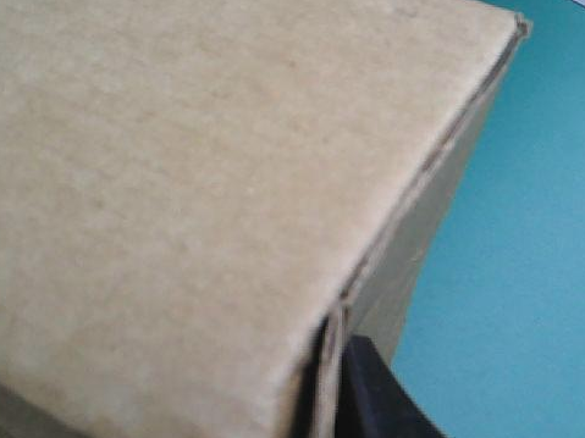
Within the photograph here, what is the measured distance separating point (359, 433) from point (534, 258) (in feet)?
0.74

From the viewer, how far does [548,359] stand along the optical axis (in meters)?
0.26

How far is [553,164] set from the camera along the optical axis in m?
0.31

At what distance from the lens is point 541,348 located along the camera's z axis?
26.2cm

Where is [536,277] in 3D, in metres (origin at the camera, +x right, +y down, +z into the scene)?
(0.113, 0.027, 0.279)

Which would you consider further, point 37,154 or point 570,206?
point 570,206

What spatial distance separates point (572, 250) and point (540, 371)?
6.3 cm

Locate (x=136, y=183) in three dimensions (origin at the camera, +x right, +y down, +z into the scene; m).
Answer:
(-0.025, -0.006, 0.098)

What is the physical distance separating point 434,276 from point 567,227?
0.232 feet

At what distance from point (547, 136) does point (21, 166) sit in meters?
0.29

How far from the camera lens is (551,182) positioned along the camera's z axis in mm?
305

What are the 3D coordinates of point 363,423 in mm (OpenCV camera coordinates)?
(10, 29, 85)

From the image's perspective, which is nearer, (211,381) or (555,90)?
(211,381)

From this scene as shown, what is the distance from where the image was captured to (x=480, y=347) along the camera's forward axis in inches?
10.33

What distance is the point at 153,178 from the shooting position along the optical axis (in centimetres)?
9.9

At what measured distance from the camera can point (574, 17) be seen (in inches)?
14.67

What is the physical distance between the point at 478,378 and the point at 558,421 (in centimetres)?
3.4

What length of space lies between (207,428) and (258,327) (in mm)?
15

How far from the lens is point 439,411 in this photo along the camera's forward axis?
0.827 feet

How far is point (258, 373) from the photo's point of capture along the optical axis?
0.267 ft

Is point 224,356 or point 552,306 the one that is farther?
point 552,306
